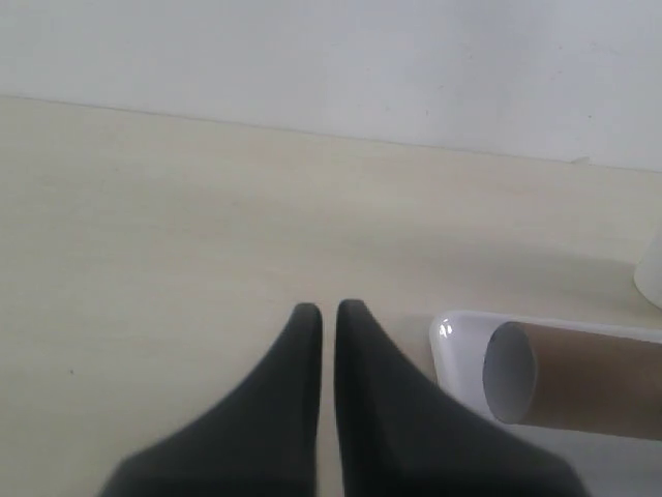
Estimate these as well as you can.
> Ignoring left-right and up-down, how far ahead of the fingers along the approach axis is the white tray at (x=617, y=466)?
A) 40mm
B) 74mm
C) 21mm
D) 137mm
D
> You're trying to reach the white tray. Move left or right?
A) right
B) left
A
